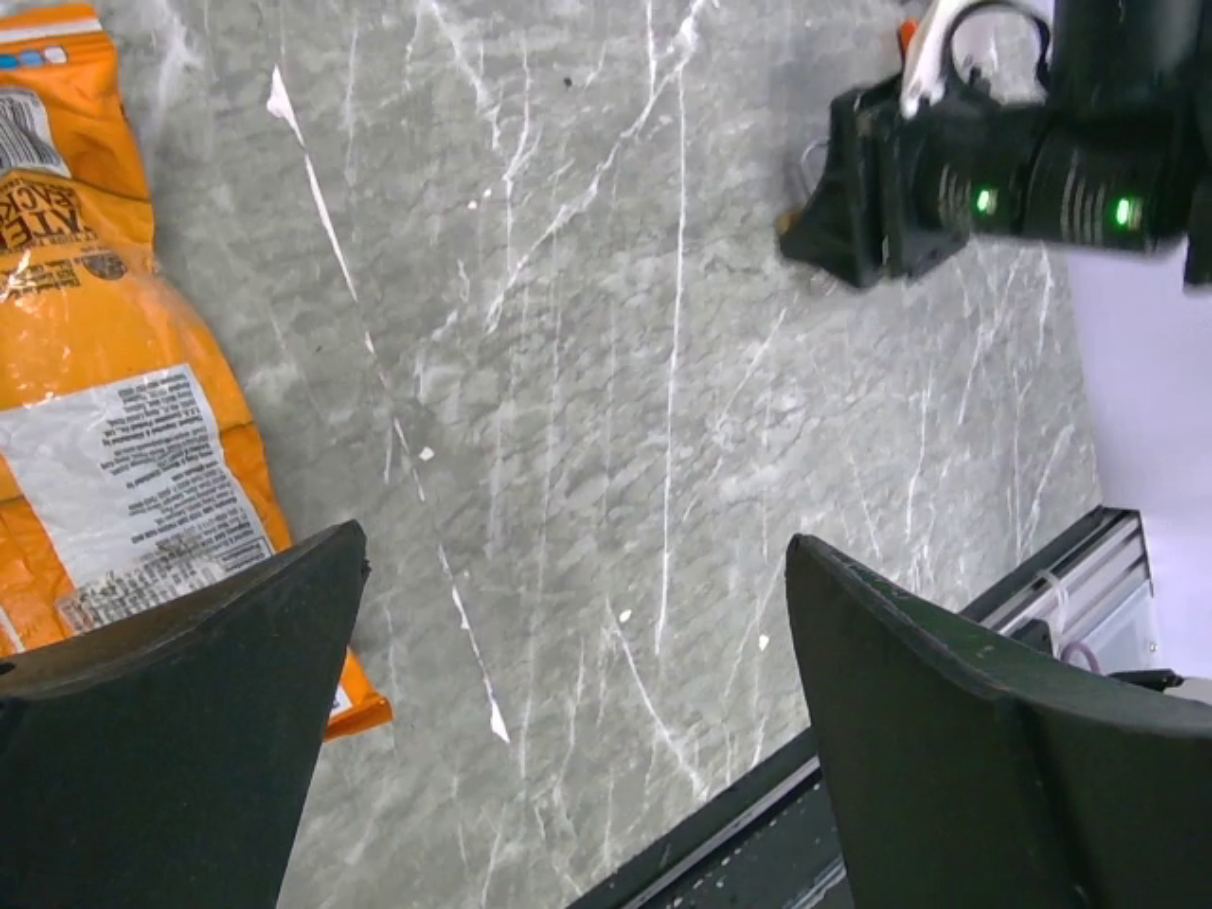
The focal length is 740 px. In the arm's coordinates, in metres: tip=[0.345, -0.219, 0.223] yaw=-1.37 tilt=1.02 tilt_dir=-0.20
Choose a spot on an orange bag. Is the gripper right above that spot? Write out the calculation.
Orange bag: pixel (137, 493)
Spot straight below the gripper: (339, 507)
Error right in the image ≈ -0.077 m
Error up in the image ≈ 0.008 m
Image right, in the arm's axes = (cos(yaw), sin(yaw)) = (cos(-1.37), sin(-1.37)) = (0.199, -0.980)
Image up, in the arm's axes = (-sin(yaw), cos(yaw)) = (0.980, 0.199)
Move = error right · image right + error up · image up = -0.077 · (0.199, -0.980) + 0.008 · (0.980, 0.199) = (-0.007, 0.077) m
Goal = tip + move = (0.345, -0.219) + (-0.007, 0.077) = (0.338, -0.142) m
Distance to move = √((-0.007)² + 0.077²) = 0.077 m
Lined up (within 0.02 m)? 0.077 ≥ 0.02, so no
